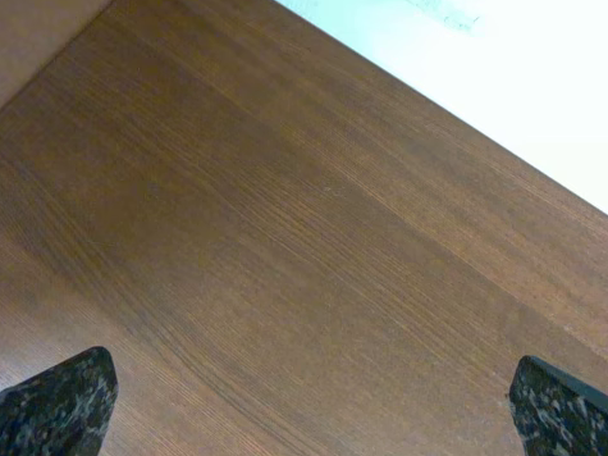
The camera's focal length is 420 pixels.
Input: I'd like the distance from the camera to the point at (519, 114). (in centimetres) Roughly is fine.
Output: 43 centimetres
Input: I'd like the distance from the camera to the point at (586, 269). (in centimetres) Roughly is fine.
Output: 45 centimetres
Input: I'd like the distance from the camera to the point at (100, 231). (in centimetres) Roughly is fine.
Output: 47 centimetres
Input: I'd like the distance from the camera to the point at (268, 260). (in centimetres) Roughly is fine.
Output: 46 centimetres
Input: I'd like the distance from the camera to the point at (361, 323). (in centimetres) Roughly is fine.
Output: 44 centimetres
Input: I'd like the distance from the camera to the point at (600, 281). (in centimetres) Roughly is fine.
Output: 45 centimetres
